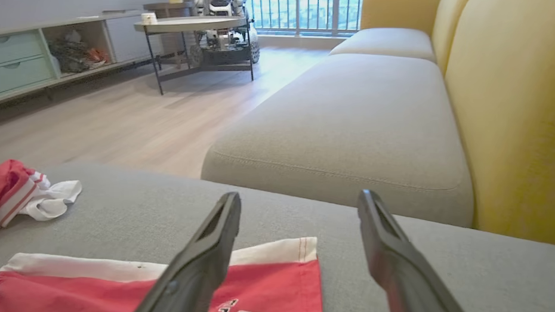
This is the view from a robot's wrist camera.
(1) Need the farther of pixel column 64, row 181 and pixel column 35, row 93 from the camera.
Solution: pixel column 35, row 93
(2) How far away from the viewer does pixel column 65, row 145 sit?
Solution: approx. 1.46 m
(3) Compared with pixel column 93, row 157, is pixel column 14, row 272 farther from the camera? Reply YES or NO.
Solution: NO
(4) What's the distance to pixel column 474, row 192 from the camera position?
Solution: approx. 0.49 m
